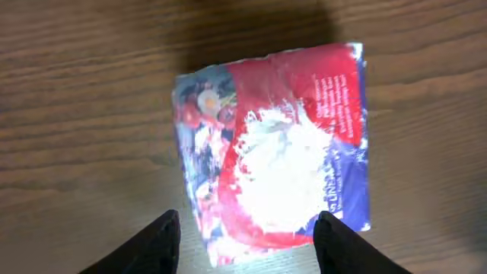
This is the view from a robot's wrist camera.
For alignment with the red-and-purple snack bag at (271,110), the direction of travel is right.
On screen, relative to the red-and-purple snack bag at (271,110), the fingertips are lower.
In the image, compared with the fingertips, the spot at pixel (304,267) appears lower.
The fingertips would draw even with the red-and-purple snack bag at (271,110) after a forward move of 0.058 metres.
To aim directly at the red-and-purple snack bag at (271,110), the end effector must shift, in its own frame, up.
